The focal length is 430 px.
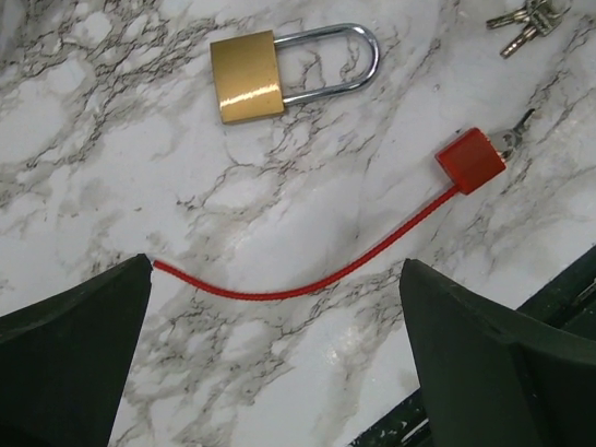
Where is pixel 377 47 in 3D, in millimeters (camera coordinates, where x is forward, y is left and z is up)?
(283, -53, 117)

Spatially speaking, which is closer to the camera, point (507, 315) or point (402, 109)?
point (507, 315)

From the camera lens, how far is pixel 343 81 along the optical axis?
298 millimetres

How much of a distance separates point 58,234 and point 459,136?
31.2 cm

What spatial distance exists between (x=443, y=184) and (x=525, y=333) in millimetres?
224

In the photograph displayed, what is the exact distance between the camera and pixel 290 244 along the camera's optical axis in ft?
1.029

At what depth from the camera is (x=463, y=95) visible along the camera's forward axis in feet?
0.946

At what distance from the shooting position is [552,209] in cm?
28.9

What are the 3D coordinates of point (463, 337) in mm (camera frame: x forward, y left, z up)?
(98, -38, -26)

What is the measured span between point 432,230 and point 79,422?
250 mm

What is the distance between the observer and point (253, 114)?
0.965 ft

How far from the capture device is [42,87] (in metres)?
0.327

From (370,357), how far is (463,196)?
5.25 inches

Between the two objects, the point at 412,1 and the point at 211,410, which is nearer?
the point at 412,1

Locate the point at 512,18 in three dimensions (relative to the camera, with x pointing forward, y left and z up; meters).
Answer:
(0.279, -0.142, 0.136)

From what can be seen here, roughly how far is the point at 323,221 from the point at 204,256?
3.69 inches

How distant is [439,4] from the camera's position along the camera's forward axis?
28.5cm

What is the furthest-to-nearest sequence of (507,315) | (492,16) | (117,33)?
(117,33), (492,16), (507,315)

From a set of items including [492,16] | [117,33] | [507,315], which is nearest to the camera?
[507,315]

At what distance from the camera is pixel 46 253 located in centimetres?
34.0

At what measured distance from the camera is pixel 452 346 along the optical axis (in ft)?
0.343

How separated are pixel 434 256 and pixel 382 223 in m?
0.043

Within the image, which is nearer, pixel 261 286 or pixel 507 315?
pixel 507 315
